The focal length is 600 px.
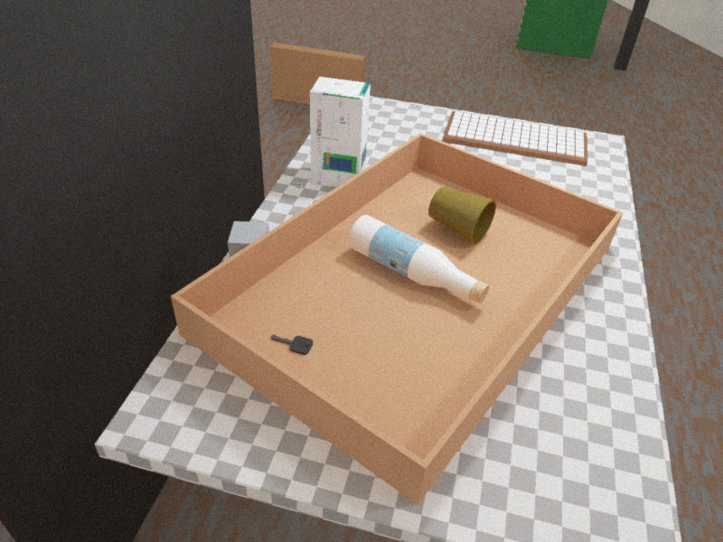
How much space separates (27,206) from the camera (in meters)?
0.83

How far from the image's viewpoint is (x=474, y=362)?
0.83 metres

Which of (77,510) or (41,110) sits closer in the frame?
(41,110)

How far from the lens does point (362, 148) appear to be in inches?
43.56

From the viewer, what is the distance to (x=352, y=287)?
93.2cm

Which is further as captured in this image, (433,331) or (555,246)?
(555,246)

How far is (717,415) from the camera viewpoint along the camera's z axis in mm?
1702

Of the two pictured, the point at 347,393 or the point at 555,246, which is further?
the point at 555,246

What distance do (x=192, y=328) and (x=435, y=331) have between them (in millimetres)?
338

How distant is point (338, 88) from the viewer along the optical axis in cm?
104.1

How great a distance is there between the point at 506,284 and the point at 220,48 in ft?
2.64

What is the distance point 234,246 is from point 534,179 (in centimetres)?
52.9

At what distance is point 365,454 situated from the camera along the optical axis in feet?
2.26

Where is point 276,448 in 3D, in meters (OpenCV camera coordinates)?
(-0.101, 0.211, 0.718)

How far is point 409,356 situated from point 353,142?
1.413 ft

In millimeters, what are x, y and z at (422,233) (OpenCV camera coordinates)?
(105, -65, 1044)

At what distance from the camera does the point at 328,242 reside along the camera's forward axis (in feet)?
3.33

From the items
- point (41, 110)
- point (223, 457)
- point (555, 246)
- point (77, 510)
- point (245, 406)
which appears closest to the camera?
point (223, 457)

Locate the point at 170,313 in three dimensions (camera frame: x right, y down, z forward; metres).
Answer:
(-0.416, 0.094, 1.318)

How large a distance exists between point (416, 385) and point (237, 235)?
1.188 ft

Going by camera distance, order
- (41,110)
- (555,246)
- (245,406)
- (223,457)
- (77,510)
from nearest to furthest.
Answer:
1. (223,457)
2. (245,406)
3. (41,110)
4. (555,246)
5. (77,510)

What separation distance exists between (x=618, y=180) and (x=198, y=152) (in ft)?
2.86

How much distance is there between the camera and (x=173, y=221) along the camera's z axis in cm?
124.6
